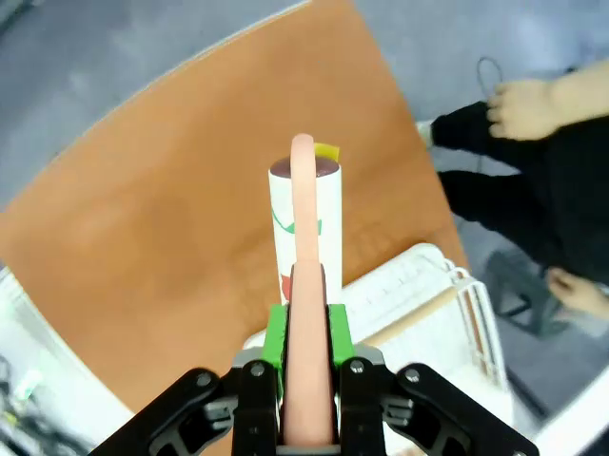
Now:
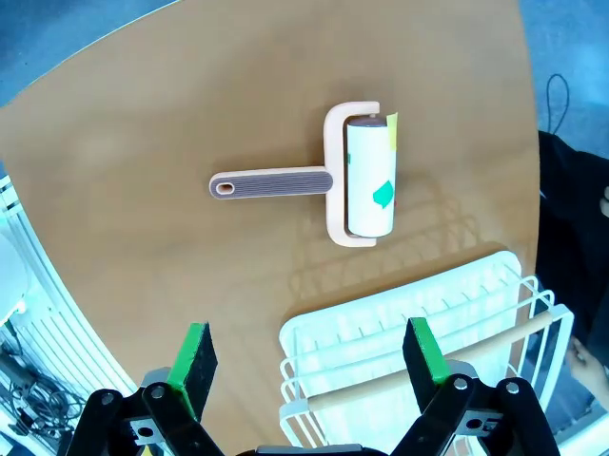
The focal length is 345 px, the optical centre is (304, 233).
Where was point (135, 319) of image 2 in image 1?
[130, 366]
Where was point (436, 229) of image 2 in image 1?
[347, 241]
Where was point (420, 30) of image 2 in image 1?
[286, 86]
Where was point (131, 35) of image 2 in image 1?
[75, 148]
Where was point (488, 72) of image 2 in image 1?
[355, 100]
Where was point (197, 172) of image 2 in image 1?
[146, 241]
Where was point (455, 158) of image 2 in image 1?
[344, 179]
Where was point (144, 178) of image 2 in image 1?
[109, 253]
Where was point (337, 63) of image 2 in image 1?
[226, 133]
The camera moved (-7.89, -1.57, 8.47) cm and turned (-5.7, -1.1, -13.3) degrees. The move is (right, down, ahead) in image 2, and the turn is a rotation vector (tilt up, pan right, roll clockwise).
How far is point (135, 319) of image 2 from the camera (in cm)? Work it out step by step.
In image 1: (130, 366)
Lens distortion: too large to triangulate
Depth by eye ≈ 37.9 cm
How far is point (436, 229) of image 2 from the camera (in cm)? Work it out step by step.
In image 1: (347, 241)
Lens distortion: too large to triangulate
Depth by eye ≈ 35.9 cm
